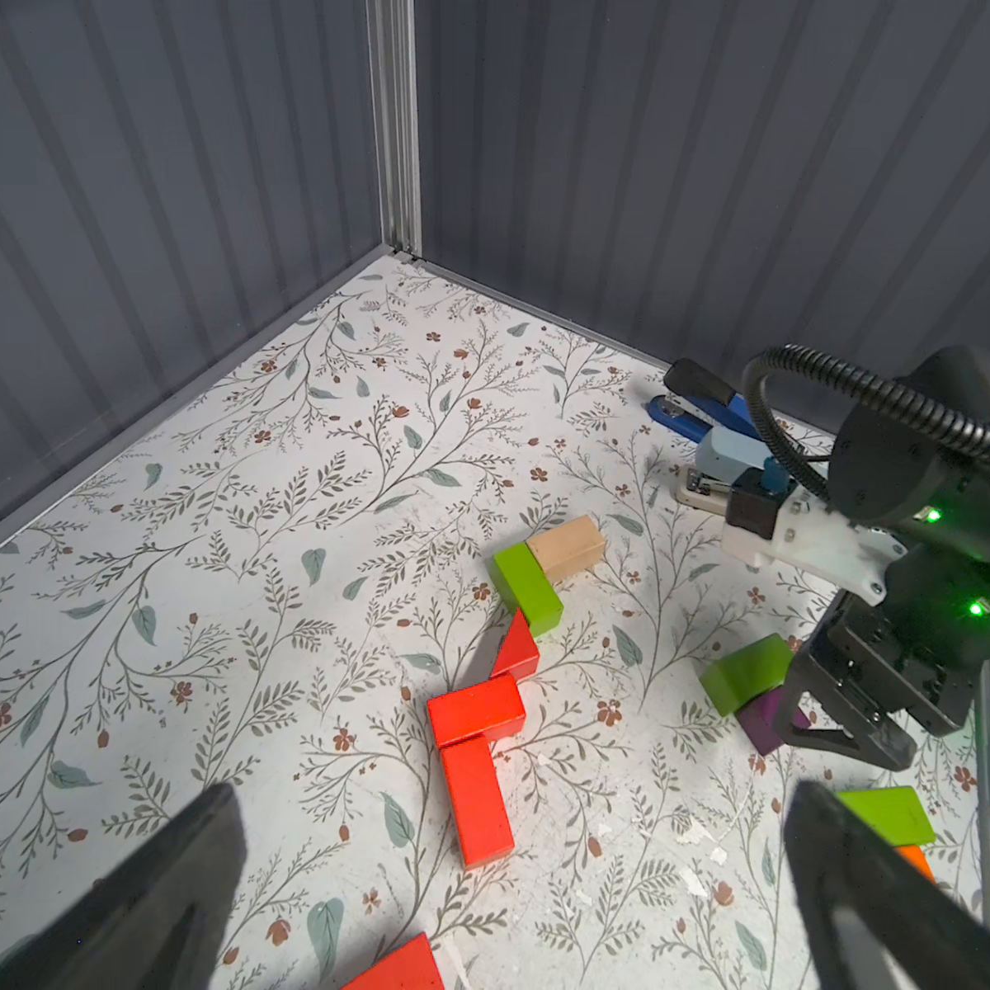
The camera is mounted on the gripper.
the tan brick at <568, 544> along-axis distance ahead of gripper: 31.3 cm
the tan brick at <568, 544> lateral offset from the gripper axis: 4.5 cm right
side offset from the jaws to the green brick at <530, 587>: 1.4 cm right
